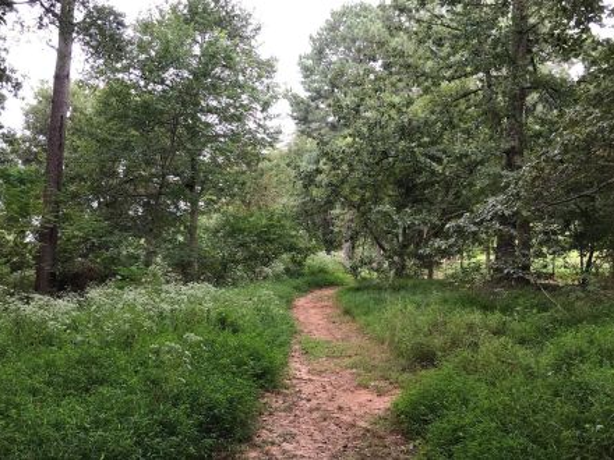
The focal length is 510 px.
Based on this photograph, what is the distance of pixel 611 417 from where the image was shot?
424 cm

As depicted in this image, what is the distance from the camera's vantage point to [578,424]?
4.35 metres

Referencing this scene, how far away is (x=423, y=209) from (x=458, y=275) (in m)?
5.76

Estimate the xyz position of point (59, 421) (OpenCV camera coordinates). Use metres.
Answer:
(-2.15, 1.66, 4.28)

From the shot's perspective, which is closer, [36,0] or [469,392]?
[469,392]

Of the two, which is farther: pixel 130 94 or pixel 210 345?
pixel 130 94

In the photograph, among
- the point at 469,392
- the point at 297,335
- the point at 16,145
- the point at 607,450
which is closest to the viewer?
the point at 607,450

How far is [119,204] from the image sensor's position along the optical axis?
61.5 feet

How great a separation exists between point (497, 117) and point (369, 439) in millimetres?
11055

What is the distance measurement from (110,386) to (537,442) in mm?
4058

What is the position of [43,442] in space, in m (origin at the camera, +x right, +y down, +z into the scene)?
(-2.15, 1.74, 4.03)

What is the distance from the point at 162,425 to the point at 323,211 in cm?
1579

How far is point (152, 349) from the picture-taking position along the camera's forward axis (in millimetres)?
6215

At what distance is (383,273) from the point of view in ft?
57.3

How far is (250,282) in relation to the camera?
62.4 ft

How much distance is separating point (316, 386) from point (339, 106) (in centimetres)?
1123

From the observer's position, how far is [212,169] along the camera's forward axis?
729 inches

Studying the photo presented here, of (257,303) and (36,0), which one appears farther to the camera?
(257,303)

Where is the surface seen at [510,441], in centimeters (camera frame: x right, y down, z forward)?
(169, 177, 431)

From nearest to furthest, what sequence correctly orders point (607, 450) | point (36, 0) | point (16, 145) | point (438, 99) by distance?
point (607, 450) < point (36, 0) < point (438, 99) < point (16, 145)

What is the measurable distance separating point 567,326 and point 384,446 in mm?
3775

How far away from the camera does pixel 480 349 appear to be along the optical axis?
6.84 meters

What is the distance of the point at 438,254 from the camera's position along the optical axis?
1253cm
